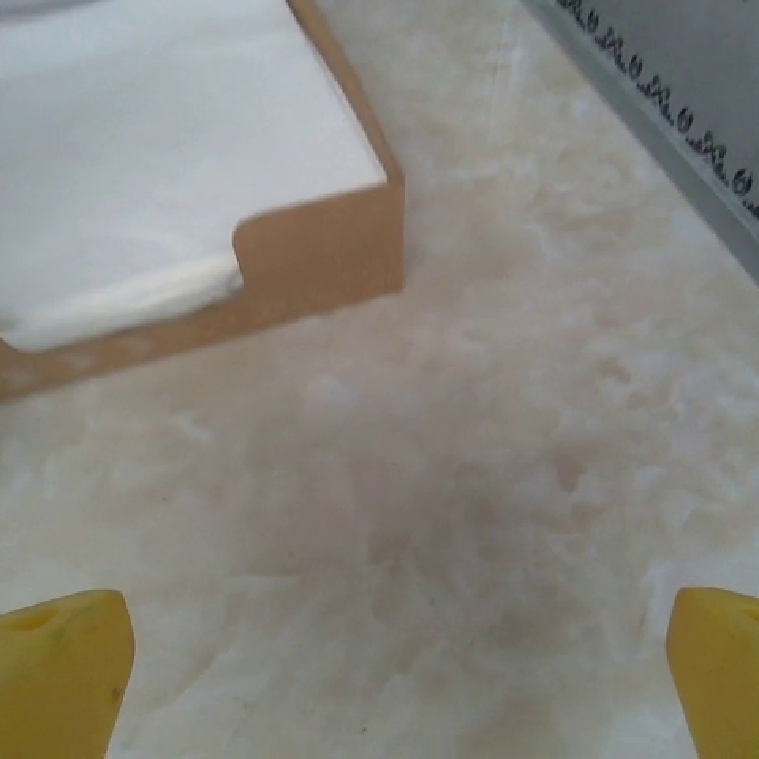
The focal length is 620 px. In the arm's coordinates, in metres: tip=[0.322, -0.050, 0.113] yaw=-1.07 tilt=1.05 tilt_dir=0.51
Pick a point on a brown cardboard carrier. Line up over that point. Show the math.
Brown cardboard carrier: at (328, 253)
Where the gripper would land: (407, 707)
Gap right in the image ~ -0.026 m
Gap up in the image ~ 0.143 m
Image right, in the arm's axes = (cos(yaw), sin(yaw)) = (cos(-1.07), sin(-1.07)) = (0.480, -0.877)
Image up, in the arm's axes = (-sin(yaw), cos(yaw)) = (0.877, 0.480)
Move = gap right * image right + gap up * image up = -0.026 * (0.480, -0.877) + 0.143 * (0.877, 0.480) = (0.113, 0.091) m
Target = tip + move = (0.322, -0.050) + (0.113, 0.091) = (0.435, 0.041) m
Length of the move = sqrt(0.113**2 + 0.091**2) = 0.145 m
Lined up before moving (within 0.02 m)? 0.145 >= 0.02, so no
